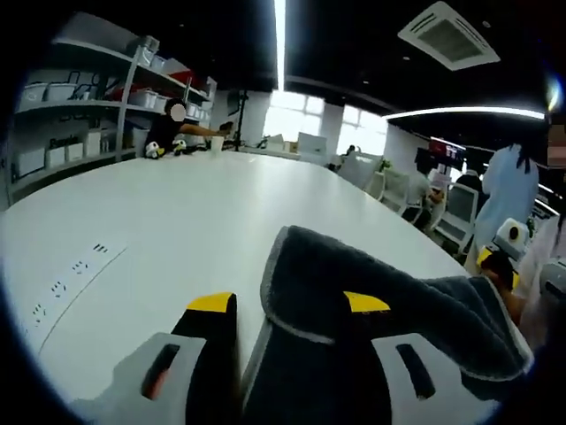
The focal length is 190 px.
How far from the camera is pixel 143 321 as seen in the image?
0.09m

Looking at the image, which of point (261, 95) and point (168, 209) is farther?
point (261, 95)

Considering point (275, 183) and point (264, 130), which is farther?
point (264, 130)

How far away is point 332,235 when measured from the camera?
299mm

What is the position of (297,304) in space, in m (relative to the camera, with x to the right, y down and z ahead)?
(0.008, 0.066, 0.124)

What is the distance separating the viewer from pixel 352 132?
17.732 ft

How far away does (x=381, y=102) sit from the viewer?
4292 millimetres

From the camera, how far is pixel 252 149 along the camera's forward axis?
286.9 centimetres

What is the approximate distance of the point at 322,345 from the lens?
0.343 feet

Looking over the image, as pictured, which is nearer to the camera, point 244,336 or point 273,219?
point 244,336

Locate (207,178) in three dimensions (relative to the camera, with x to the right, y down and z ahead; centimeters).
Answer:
(-23.3, -10.0, 51.5)

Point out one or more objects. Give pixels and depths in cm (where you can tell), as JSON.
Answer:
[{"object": "tabletop", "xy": [177, 221], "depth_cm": 24.4}, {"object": "towel", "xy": [354, 274], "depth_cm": 12.8}, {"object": "seated person", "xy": [172, 128]}]

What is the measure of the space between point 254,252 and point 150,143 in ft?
3.19

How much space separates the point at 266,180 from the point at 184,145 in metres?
0.75

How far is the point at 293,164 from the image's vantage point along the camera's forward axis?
1.30 m

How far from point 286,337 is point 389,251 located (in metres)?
0.24

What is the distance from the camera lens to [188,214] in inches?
10.76

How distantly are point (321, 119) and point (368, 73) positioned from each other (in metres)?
2.36
